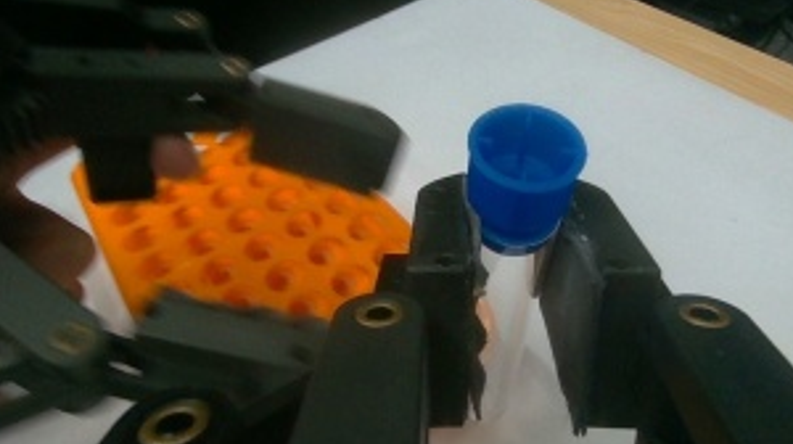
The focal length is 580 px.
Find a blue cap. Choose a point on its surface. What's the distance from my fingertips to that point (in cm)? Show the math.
Where the fingertips would meet: pixel (496, 228), depth ≈ 11.2 cm
Blue cap: pixel (527, 151), depth ≈ 7.4 cm
Forward = object depth - fingertip depth = 7.4 - 11.2 = -3.8 cm
Right of the fingertips ≈ 0.1 cm
Down from the fingertips ≈ -1.2 cm
Distance = √(forward² + right² + down²) = √((-3.8)² + 0.1² + (-1.2)²) = 4.0 cm
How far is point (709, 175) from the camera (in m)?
0.357
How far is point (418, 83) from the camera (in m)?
0.449
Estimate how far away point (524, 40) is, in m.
0.483
